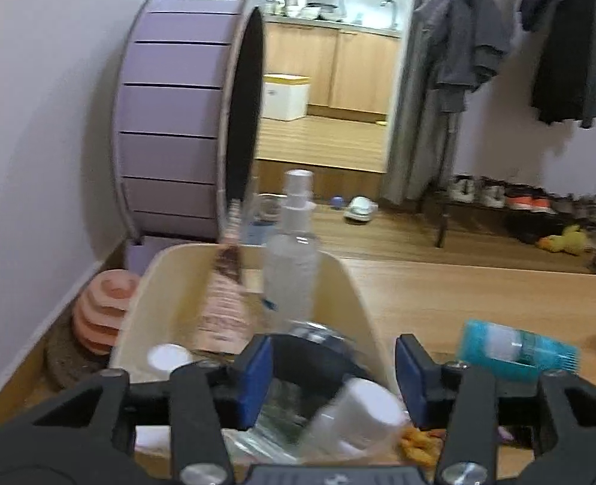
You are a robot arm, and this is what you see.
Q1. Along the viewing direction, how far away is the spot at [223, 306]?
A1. Around 29.9 centimeters

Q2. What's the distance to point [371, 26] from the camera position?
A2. Around 356.8 centimeters

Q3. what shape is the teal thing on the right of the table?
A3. It's a cylinder.

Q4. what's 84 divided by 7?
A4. 84 divided by 7 is 12.

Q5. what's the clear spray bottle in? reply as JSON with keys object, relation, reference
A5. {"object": "clear spray bottle", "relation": "in", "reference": "cream bin"}

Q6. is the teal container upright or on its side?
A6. on its side

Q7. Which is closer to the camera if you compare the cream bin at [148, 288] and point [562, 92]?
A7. The cream bin at [148, 288]

